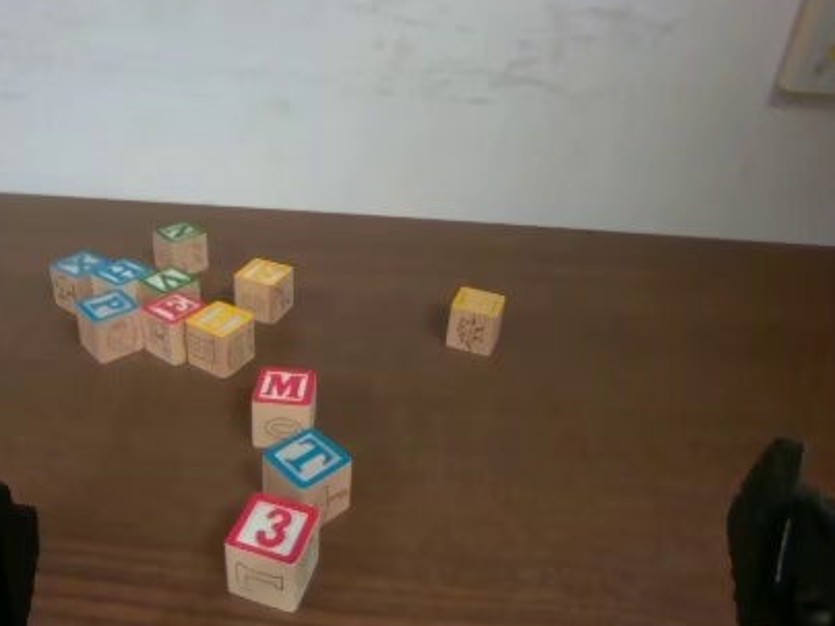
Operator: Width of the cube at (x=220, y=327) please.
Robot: 3.9 centimetres, roughly.
